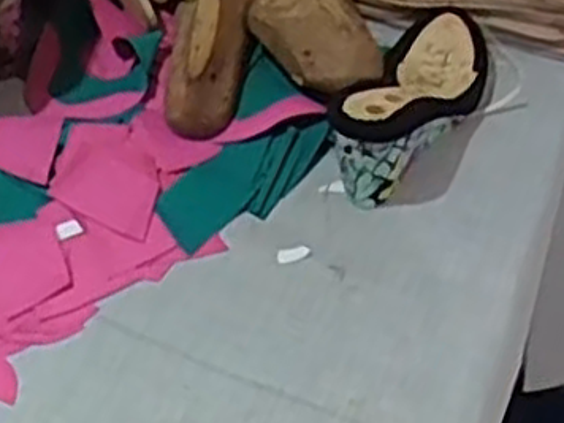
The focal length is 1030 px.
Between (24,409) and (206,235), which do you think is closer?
(24,409)

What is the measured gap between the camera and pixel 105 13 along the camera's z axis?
912 millimetres

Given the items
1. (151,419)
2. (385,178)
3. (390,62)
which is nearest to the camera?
(151,419)

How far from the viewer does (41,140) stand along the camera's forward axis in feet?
2.661

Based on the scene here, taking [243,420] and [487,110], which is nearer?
[243,420]

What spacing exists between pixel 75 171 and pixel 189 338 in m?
0.166

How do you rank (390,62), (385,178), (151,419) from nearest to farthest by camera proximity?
1. (151,419)
2. (385,178)
3. (390,62)

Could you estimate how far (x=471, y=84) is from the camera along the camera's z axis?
0.832m

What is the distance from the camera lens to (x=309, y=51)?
826 mm

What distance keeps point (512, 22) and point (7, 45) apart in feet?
1.394

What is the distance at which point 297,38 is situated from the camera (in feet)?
2.735

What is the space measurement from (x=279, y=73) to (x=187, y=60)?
0.102m

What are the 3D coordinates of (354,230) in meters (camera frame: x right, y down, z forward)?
(0.053, 0.014, 0.776)

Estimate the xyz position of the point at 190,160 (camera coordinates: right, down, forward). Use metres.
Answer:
(-0.072, -0.040, 0.814)

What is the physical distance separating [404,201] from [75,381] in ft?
0.920

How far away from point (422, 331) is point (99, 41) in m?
0.389

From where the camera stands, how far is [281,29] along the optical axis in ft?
2.750

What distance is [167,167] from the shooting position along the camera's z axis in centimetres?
80.2

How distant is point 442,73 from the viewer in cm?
85.8

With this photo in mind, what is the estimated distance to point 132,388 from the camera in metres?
0.677

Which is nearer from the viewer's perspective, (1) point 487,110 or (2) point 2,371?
(2) point 2,371

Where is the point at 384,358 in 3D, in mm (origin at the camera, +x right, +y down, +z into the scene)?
(67, 98, 697)

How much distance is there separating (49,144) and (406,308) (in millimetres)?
306
